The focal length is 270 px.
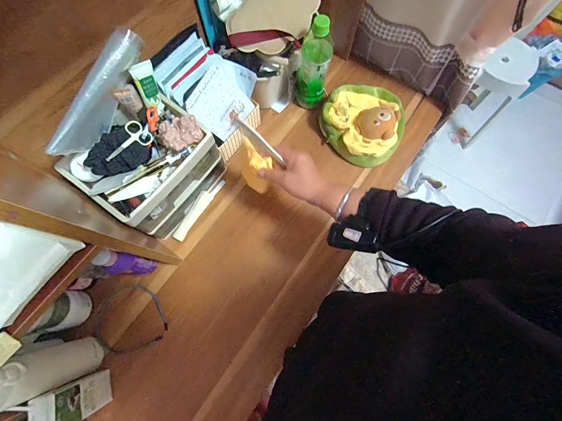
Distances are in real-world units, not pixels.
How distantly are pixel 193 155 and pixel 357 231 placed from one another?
0.322 m

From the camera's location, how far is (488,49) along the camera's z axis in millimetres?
516

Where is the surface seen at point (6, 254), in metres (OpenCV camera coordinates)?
(-0.230, 0.037, 0.225)

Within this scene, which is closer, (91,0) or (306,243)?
(91,0)

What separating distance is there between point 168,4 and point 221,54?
11.3 centimetres

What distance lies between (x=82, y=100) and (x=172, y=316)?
39.7cm

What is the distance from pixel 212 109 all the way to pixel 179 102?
0.206ft

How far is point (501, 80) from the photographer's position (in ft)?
3.523

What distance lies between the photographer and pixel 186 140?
0.467 m

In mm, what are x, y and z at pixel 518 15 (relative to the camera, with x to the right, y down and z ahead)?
(390, -322, 440)

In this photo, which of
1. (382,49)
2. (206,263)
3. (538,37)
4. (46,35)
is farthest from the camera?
(538,37)

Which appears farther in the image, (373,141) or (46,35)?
(373,141)

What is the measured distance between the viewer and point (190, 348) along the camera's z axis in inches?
20.20

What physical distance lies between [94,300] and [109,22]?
49.0 cm

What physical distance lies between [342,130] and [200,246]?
39.6 centimetres

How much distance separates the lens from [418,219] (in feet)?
1.179

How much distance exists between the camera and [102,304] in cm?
53.2

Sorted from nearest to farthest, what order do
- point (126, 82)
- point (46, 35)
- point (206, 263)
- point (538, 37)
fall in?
point (46, 35), point (126, 82), point (206, 263), point (538, 37)

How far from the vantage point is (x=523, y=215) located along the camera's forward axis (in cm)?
135.3

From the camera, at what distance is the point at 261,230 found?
578 mm

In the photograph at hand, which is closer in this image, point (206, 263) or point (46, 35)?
point (46, 35)

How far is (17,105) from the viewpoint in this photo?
0.352m

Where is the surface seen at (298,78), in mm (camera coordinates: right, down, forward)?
(40, -304, 614)
